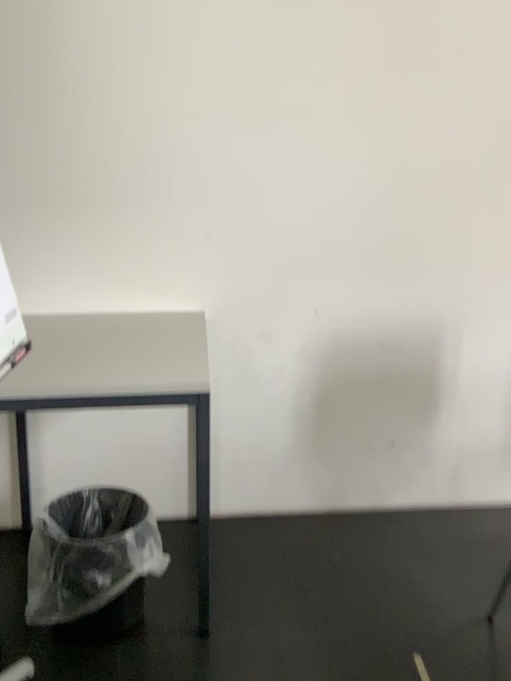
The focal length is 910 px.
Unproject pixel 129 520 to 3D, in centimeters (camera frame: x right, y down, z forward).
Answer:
(-34, 49, 255)

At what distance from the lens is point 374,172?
279 centimetres

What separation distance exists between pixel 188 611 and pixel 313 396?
2.58 feet

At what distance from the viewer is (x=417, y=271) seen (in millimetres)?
2906

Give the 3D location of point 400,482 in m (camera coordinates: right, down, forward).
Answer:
(0.49, 0.48, 3.17)

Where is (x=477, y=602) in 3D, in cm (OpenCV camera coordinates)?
(63, 74, 266)

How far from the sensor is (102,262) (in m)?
2.82

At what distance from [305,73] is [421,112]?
0.38 meters

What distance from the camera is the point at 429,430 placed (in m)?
3.11

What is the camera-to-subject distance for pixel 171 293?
2.87 m

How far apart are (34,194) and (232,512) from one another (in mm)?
1238

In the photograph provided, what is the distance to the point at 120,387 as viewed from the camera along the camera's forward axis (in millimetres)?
2379

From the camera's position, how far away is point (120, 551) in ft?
8.13

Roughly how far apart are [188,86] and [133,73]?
168mm

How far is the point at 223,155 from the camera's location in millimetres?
2738

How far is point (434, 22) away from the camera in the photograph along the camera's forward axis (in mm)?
2651

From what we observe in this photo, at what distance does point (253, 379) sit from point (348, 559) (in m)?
0.63
